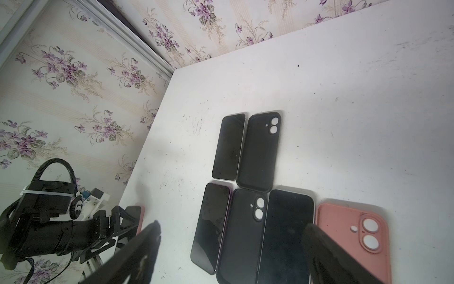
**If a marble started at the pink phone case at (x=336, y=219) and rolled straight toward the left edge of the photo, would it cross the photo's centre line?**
yes

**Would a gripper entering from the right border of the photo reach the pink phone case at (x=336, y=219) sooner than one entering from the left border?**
yes

